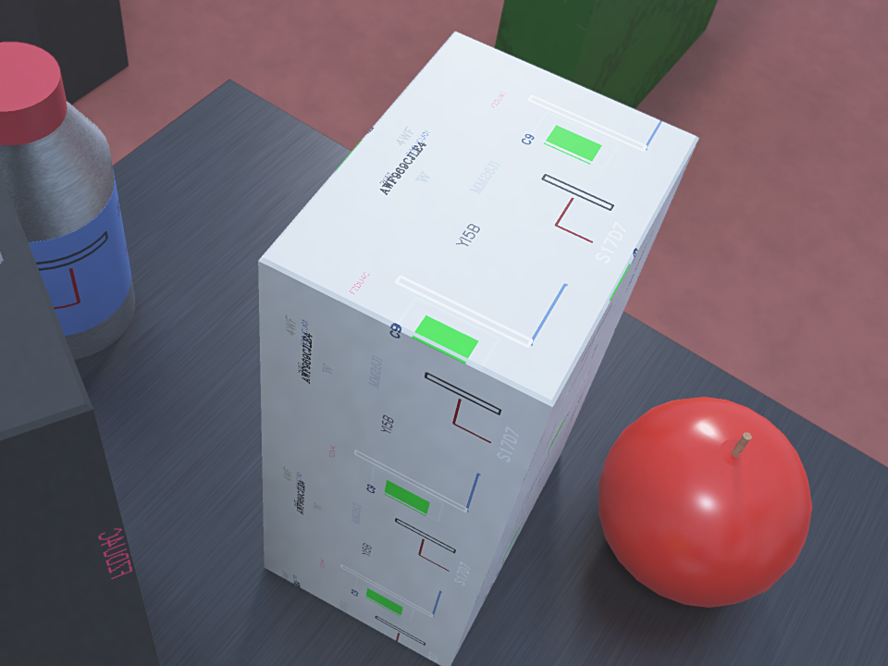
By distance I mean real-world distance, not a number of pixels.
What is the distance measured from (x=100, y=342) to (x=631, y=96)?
1.415 meters

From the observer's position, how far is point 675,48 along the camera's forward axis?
5.800 ft

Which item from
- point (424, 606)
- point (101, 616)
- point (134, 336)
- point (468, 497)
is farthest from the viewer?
point (134, 336)

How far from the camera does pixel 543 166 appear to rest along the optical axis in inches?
9.61

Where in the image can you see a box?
[447,332]

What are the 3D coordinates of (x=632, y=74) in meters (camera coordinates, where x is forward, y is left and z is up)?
(1.601, -0.285, 0.391)

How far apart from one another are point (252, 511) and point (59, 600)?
0.544 ft

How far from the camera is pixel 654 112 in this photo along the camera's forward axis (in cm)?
175.7

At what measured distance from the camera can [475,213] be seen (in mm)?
233

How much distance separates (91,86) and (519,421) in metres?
1.545

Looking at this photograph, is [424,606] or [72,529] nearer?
[72,529]

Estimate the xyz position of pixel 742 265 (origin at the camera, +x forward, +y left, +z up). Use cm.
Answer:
(157.8, -44.5, 10.1)

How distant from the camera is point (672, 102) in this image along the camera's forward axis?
1778 mm

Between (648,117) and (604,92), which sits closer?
(648,117)

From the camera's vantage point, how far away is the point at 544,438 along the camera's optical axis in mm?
231

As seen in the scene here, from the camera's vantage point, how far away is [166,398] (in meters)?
0.375

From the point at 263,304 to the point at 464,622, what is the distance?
0.121 m

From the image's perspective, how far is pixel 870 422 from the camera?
143.7 cm
